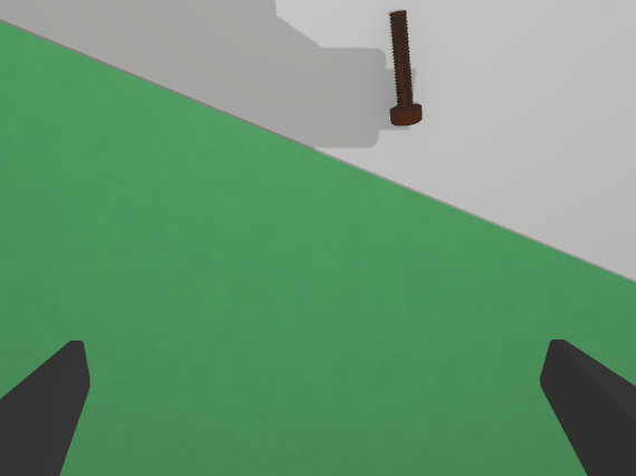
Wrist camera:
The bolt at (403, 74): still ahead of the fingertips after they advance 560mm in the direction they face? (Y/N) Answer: N
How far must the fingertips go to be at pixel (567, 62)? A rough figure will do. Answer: approximately 310mm
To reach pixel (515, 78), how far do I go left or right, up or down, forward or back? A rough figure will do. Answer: right 139mm / up 13mm / forward 260mm
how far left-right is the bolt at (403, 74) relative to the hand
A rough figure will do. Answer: right 68mm
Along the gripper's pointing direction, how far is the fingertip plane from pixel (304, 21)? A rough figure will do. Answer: approximately 261mm
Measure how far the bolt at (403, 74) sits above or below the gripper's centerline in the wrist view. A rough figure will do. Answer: up 18mm
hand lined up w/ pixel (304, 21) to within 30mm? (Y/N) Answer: N
